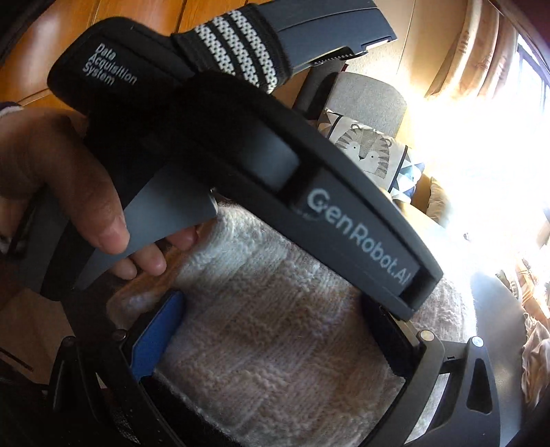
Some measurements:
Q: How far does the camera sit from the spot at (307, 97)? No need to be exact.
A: Around 0.96 metres.
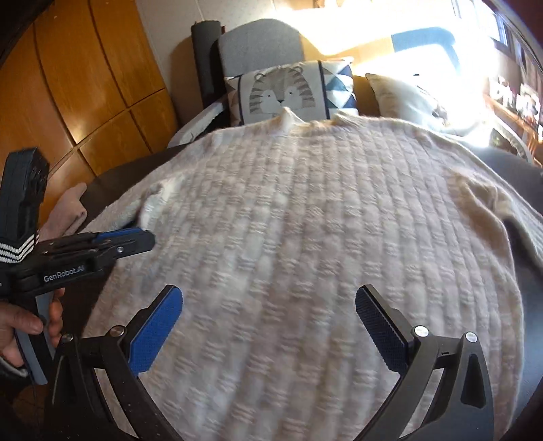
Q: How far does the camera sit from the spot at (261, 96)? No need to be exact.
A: Around 0.70 metres.
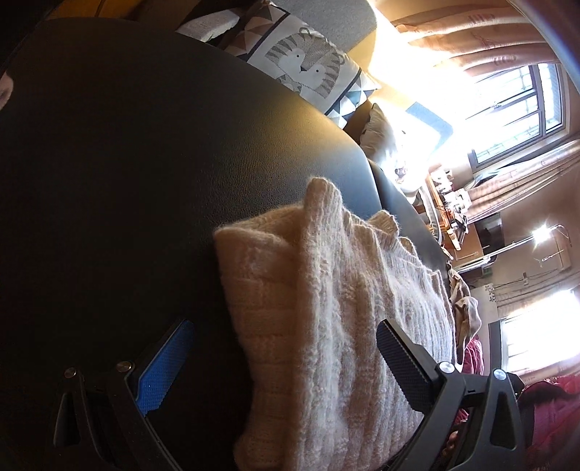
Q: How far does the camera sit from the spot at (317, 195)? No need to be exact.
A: Around 0.16 metres.
